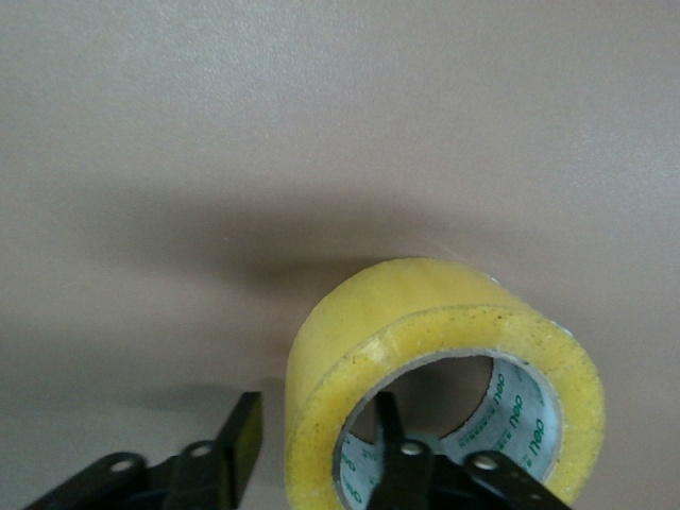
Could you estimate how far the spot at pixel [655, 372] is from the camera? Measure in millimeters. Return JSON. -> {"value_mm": 196}
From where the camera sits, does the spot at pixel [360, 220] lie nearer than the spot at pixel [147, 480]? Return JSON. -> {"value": false}
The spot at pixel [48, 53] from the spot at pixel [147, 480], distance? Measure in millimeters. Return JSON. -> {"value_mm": 129}
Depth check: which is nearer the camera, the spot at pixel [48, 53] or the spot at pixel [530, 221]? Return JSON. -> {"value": "spot at pixel [48, 53]"}
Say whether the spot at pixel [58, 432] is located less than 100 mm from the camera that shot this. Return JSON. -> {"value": false}
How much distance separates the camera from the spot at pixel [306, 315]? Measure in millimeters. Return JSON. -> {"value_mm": 162}
